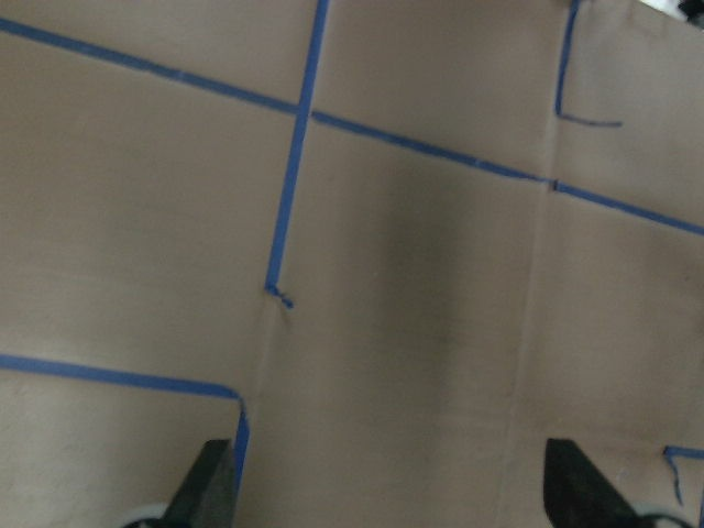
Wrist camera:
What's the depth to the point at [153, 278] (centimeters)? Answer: 38.2 cm
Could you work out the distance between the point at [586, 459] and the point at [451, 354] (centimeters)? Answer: 32.4 cm
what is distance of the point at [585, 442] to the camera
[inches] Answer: 19.3 in
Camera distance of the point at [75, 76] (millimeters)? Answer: 374 mm
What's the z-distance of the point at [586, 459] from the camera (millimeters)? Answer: 131 mm
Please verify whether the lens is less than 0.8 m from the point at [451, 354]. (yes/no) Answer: Yes
